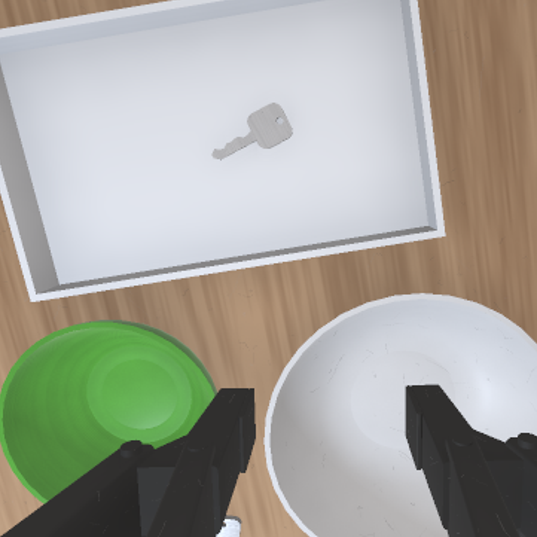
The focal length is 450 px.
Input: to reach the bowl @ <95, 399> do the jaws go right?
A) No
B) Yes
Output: A
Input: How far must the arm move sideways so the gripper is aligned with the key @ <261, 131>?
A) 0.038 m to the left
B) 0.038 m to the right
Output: A
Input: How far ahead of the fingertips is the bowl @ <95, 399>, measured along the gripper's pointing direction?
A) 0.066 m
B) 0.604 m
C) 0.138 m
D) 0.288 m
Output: C
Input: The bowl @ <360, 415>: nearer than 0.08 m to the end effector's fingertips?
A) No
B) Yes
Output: A
